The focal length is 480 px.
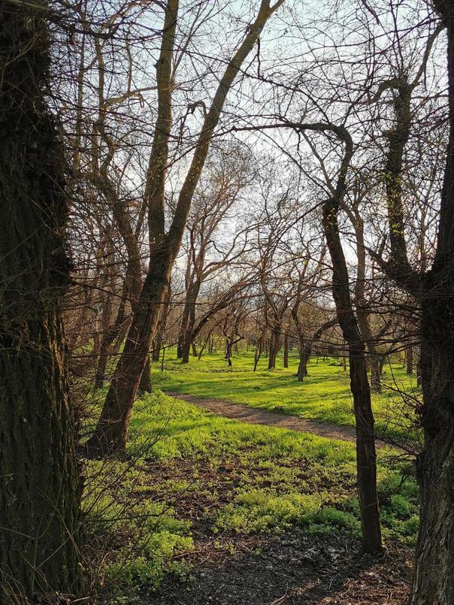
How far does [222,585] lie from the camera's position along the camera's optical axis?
520 centimetres

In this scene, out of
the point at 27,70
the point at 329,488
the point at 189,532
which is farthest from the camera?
the point at 329,488

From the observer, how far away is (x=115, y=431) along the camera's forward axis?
7.49 m

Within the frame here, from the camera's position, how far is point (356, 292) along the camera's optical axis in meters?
4.34

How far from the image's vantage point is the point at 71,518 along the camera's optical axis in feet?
10.2

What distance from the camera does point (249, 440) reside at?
1124 centimetres

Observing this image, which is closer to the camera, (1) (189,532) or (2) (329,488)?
(1) (189,532)

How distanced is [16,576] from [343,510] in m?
5.40

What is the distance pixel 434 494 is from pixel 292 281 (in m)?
1.85

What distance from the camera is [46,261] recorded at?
299 centimetres

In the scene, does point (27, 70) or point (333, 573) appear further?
point (333, 573)

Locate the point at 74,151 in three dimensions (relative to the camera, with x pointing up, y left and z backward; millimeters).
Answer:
(1014, 1024, -3218)

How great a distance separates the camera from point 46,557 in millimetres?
2955

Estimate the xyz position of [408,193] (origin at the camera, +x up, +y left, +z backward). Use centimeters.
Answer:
(99, -165, -431)

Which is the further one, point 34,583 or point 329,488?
point 329,488

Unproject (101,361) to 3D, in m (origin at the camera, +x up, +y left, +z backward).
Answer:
(-0.52, 1.10, -4.30)

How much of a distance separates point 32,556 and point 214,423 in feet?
32.5

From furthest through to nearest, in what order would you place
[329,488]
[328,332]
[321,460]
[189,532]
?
[321,460]
[329,488]
[189,532]
[328,332]

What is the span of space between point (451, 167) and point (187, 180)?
5480 mm

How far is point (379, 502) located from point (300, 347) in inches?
129

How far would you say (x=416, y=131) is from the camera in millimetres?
3712

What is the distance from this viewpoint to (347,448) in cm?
1037

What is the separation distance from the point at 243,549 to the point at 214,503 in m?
1.39
